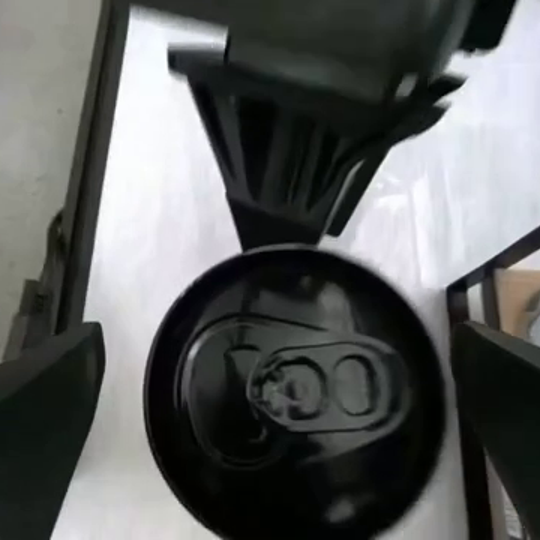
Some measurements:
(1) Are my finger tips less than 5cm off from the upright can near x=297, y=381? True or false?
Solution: True
